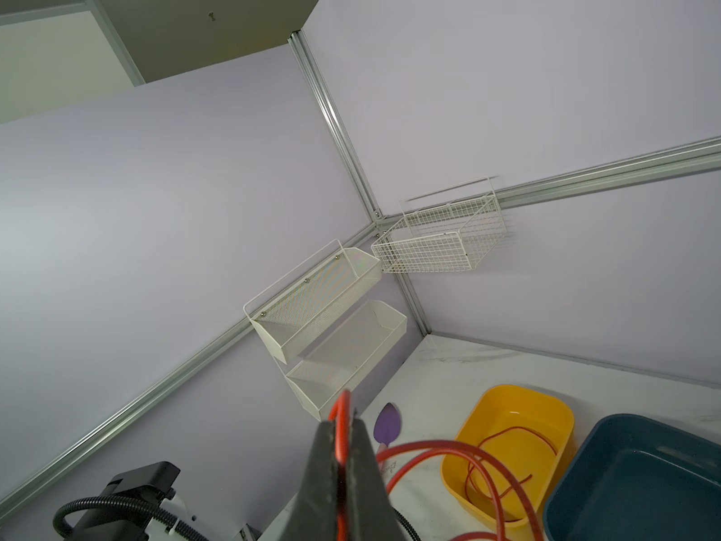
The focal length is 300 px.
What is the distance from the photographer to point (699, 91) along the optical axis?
419 millimetres

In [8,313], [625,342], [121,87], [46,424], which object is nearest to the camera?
[8,313]

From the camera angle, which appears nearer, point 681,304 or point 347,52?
point 681,304

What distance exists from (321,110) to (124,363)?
30.06 inches

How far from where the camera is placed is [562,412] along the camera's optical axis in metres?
0.587

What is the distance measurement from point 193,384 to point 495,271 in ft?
2.469

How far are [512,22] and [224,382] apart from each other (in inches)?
33.92

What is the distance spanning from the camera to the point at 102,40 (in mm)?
700

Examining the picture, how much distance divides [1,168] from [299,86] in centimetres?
65.5

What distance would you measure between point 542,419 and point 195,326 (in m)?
0.743

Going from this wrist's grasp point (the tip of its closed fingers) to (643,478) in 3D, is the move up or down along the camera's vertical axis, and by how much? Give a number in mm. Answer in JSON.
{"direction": "down", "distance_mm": 245}

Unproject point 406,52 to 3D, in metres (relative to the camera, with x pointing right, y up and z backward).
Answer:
(0.095, 0.433, -0.642)

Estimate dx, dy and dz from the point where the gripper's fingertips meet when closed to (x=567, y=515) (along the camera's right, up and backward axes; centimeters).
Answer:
(30.9, -28.9, -38.5)

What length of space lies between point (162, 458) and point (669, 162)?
3.311ft

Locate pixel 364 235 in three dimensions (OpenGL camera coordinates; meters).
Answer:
(0.009, 0.103, -0.943)

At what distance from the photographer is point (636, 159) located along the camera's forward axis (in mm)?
490

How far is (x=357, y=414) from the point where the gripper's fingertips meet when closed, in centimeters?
89.6

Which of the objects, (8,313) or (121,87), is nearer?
(8,313)

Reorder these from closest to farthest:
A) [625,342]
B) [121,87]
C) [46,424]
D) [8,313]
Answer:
1. [8,313]
2. [46,424]
3. [625,342]
4. [121,87]

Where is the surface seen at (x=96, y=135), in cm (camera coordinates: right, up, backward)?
(-52.7, 25.1, -55.9)

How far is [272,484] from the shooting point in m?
0.764

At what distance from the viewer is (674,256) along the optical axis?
1.742ft

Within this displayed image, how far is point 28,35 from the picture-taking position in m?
0.620

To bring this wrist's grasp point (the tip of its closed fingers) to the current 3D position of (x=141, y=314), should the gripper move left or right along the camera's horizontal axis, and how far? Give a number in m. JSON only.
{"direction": "left", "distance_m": 0.451}

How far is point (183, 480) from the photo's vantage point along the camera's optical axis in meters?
0.644

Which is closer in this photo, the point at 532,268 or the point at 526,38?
the point at 526,38

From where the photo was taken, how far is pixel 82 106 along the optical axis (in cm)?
54.6
